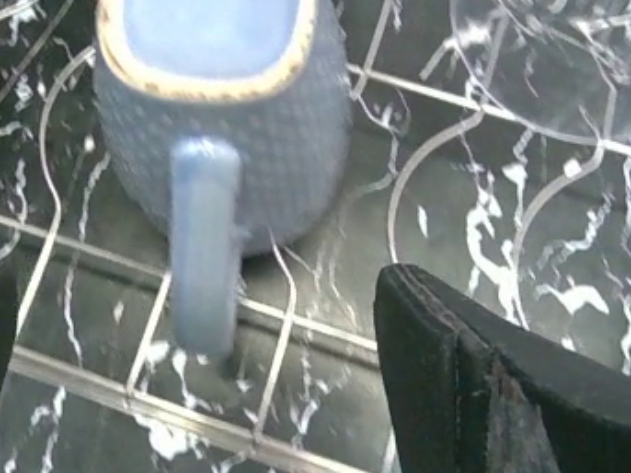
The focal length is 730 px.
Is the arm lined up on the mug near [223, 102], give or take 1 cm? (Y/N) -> N
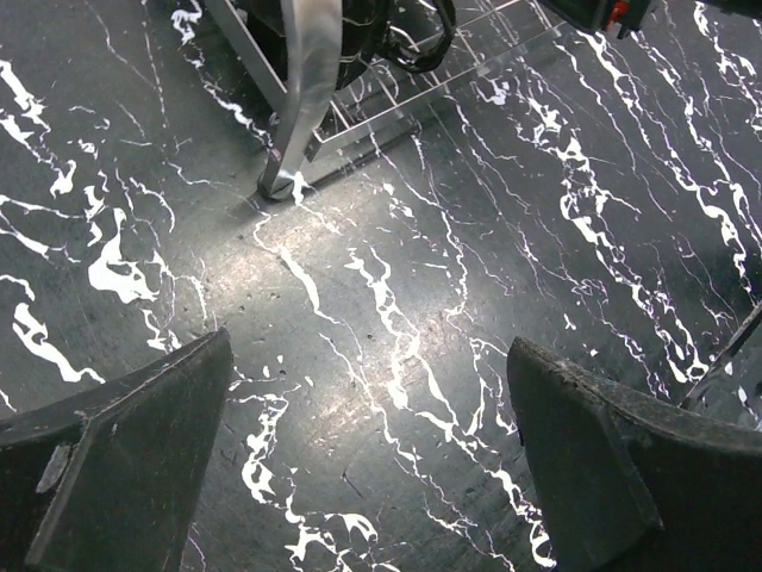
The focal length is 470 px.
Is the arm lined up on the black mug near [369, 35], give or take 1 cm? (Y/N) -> N
